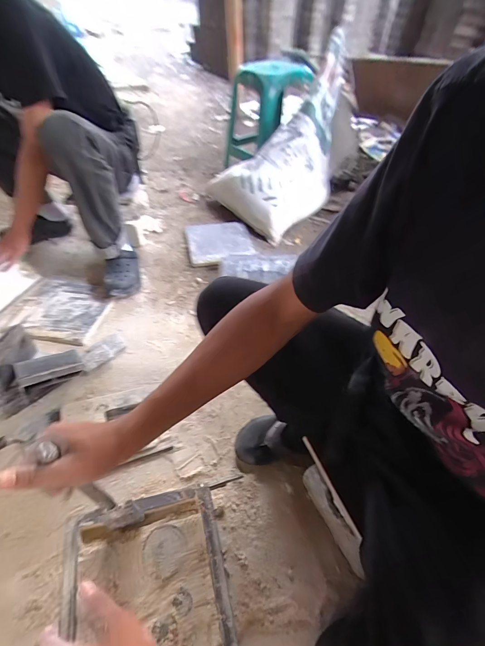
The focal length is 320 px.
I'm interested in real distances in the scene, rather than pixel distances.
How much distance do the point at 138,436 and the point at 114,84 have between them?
2754 mm

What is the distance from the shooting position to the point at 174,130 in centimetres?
224.9

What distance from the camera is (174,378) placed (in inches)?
14.98

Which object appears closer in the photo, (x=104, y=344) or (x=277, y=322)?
(x=277, y=322)

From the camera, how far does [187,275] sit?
114.6cm

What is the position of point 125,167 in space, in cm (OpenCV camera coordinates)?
(-37.7, -49.9, 103.0)

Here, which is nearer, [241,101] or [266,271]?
[266,271]

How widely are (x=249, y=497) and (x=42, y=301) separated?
84.8 centimetres

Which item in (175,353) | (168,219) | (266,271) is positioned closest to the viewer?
(175,353)

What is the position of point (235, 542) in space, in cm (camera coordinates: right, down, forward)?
(-1.5, 43.1, 63.1)

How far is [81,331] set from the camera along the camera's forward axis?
93.4 cm

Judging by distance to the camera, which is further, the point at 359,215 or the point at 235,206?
the point at 235,206

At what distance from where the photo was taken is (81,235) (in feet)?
4.170

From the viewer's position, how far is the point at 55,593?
56.4 centimetres

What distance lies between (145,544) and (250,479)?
0.830 ft

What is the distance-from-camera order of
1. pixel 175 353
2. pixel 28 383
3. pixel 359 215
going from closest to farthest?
pixel 359 215 → pixel 28 383 → pixel 175 353

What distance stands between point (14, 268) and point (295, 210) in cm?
103.9

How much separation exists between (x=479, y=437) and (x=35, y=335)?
1.025 m

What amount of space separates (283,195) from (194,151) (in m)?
0.844

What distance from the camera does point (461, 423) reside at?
25.2 cm

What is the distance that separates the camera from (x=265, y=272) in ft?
3.506

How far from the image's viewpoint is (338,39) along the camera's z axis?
1245mm

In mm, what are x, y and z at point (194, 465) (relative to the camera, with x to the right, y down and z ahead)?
(-108, 320, 721)
